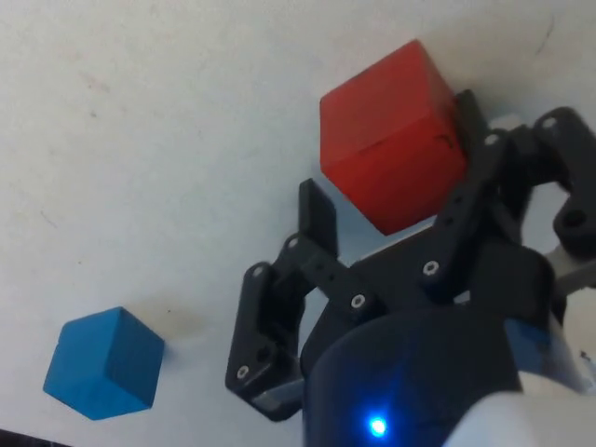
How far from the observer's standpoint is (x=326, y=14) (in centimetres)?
22.4

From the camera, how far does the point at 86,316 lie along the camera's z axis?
0.38 meters

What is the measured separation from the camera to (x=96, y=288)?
1.176ft

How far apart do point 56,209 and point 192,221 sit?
7.2cm

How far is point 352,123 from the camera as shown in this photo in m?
0.22

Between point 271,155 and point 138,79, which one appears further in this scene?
point 271,155

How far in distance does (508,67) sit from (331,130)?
0.08 metres

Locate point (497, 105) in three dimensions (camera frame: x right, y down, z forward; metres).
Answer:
(0.088, -0.057, 0.254)

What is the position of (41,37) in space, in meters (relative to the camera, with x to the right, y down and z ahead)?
(-0.106, -0.080, 0.234)

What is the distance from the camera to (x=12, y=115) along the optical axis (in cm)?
26.2

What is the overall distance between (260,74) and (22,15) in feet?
0.32

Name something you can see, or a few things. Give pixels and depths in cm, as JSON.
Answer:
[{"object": "red block", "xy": [391, 150], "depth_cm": 20.9}]

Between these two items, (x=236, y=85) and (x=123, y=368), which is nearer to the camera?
(x=236, y=85)

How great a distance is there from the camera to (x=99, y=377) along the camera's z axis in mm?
340

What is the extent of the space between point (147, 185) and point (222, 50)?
0.293 feet

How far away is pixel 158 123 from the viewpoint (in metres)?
0.26

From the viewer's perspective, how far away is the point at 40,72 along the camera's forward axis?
24.5 centimetres

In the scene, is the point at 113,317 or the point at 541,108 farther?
the point at 113,317
